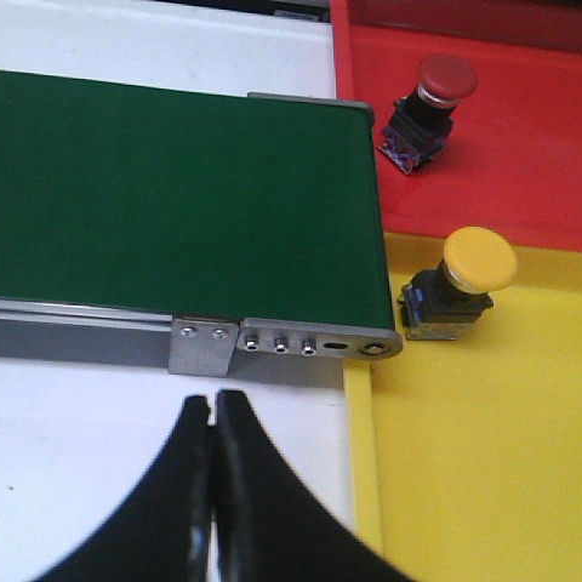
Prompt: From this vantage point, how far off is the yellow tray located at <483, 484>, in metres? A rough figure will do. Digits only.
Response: 0.32

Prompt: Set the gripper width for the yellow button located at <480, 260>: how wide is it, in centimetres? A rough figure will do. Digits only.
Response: 4

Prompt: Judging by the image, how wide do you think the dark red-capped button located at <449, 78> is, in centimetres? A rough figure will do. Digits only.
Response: 4

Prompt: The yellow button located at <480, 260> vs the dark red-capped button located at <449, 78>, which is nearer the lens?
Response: yellow button

